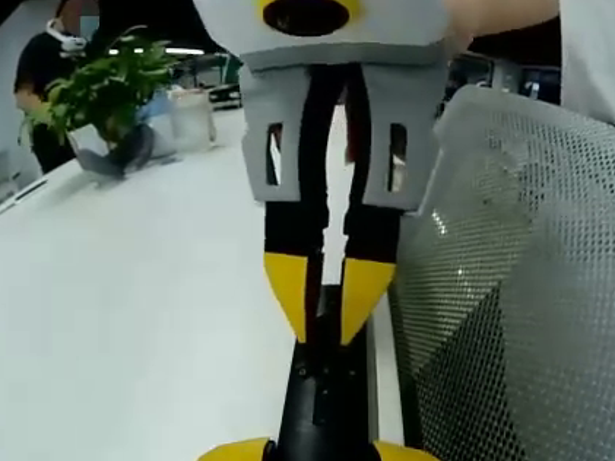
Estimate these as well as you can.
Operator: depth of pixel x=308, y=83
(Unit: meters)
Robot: It's about 0.117 meters away.
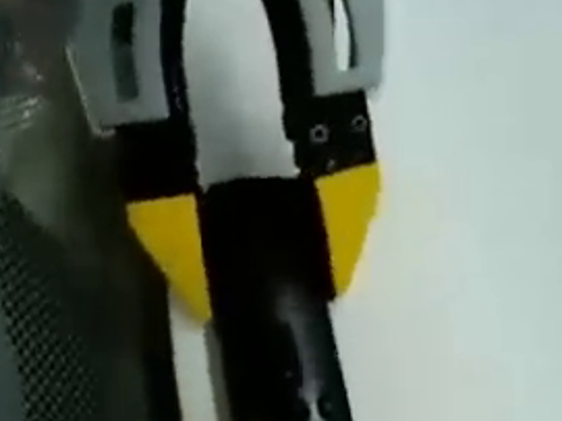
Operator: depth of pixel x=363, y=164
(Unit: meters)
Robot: It's about 0.136 meters away.
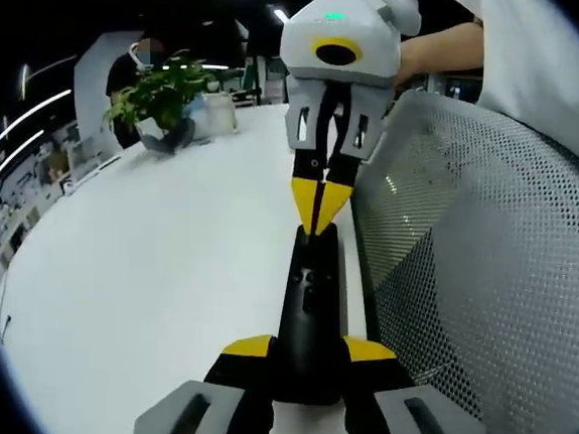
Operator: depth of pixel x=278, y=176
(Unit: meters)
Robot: It's about 0.327 meters away.
